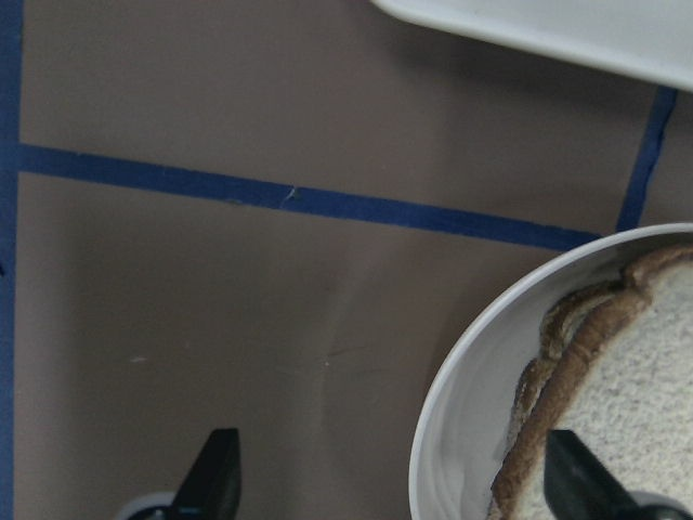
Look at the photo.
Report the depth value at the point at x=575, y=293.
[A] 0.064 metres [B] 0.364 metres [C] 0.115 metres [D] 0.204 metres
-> [D]
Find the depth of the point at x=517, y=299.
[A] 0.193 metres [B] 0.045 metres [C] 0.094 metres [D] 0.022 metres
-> [A]
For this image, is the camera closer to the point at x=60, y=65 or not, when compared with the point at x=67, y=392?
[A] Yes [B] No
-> [A]
